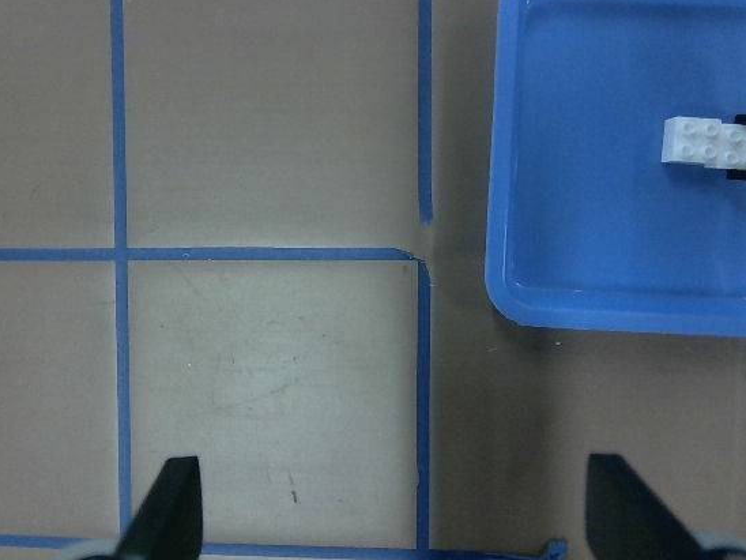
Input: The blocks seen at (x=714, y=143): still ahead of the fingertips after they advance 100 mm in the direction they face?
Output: Yes.
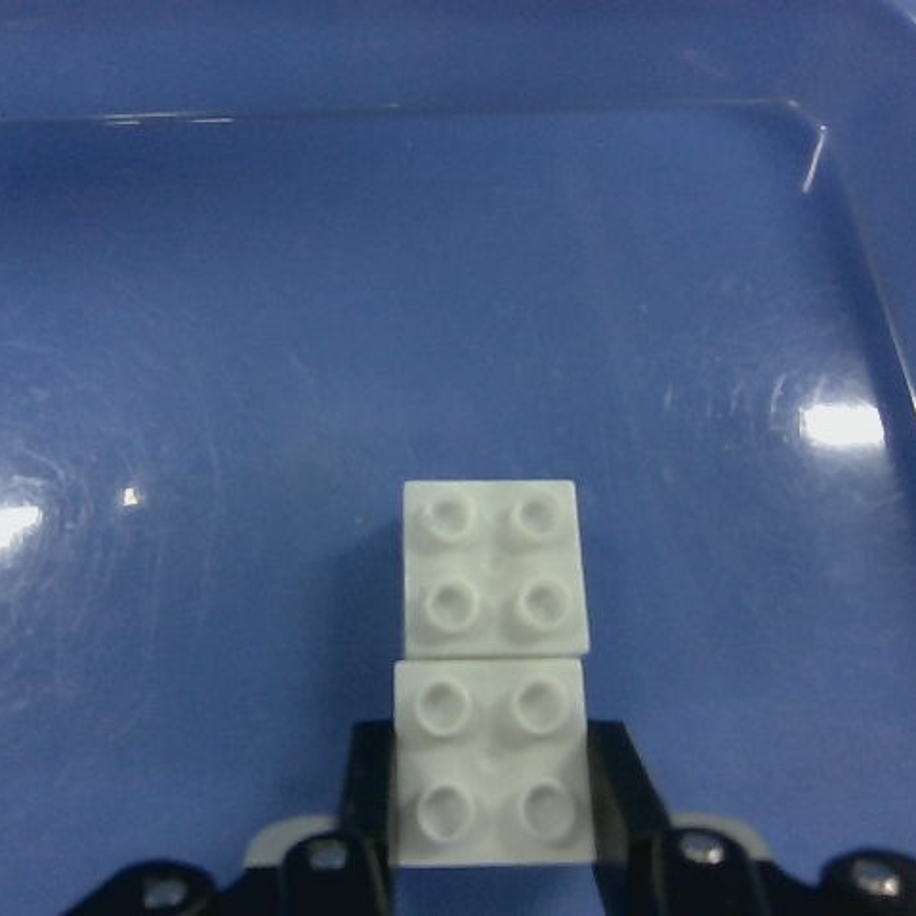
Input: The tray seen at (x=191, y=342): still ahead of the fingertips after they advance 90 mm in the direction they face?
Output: No.
